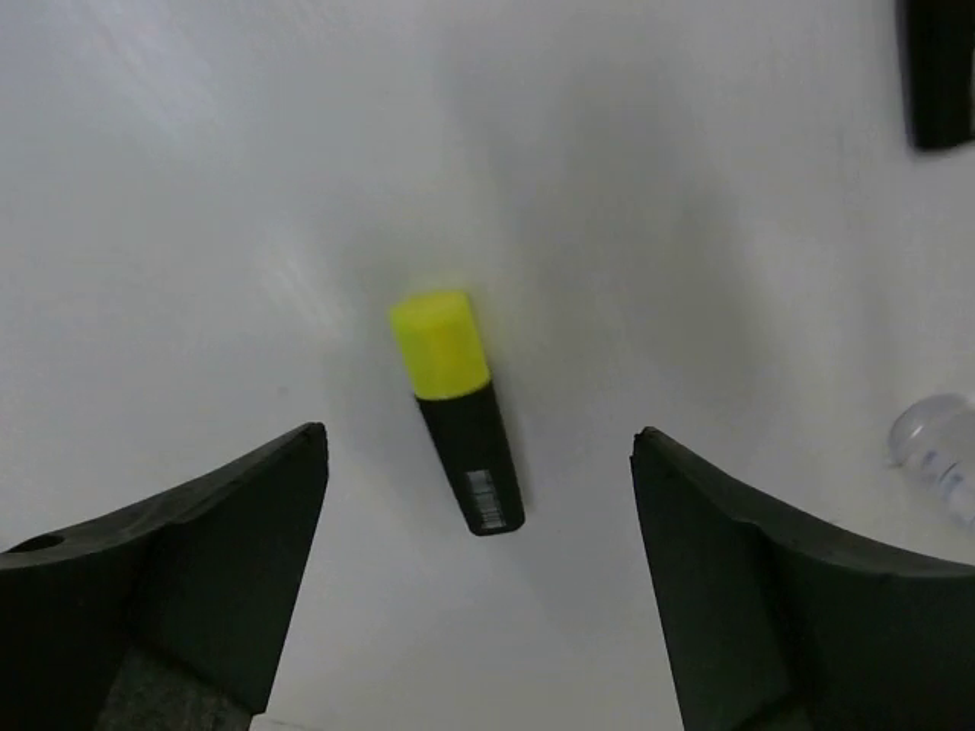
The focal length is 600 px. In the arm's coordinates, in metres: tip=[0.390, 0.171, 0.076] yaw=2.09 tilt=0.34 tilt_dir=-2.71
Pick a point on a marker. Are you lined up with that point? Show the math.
Marker: pixel (434, 328)
Where the gripper would land: (479, 335)
Gap right in the image ≈ -0.015 m
Gap up in the image ≈ 0.005 m
Image right, in the arm's axes = (cos(yaw), sin(yaw)) = (cos(2.09), sin(2.09)) = (-0.496, 0.868)
Image up, in the arm's axes = (-sin(yaw), cos(yaw)) = (-0.868, -0.496)
Move = gap right · image right + gap up · image up = -0.015 · (-0.496, 0.868) + 0.005 · (-0.868, -0.496) = (0.003, -0.015) m
Goal = tip + move = (0.390, 0.171) + (0.003, -0.015) = (0.393, 0.156) m
Length of the move = √(0.003² + (-0.015)²) = 0.015 m
Lined up (within 0.02 m)? 0.015 < 0.02, so yes
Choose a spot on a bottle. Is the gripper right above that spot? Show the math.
Bottle: pixel (933, 437)
Where the gripper would land: (479, 335)
Gap right in the image ≈ 0.160 m
Gap up in the image ≈ -0.037 m
Image right, in the arm's axes = (cos(yaw), sin(yaw)) = (cos(2.09), sin(2.09)) = (-0.496, 0.868)
Image up, in the arm's axes = (-sin(yaw), cos(yaw)) = (-0.868, -0.496)
Move = gap right · image right + gap up · image up = 0.160 · (-0.496, 0.868) + (-0.037) · (-0.868, -0.496) = (-0.047, 0.157) m
Goal = tip + move = (0.390, 0.171) + (-0.047, 0.157) = (0.343, 0.328) m
Length of the move = √((-0.047)² + 0.157²) = 0.164 m
Lined up (within 0.02 m)? 0.164 ≥ 0.02, so no
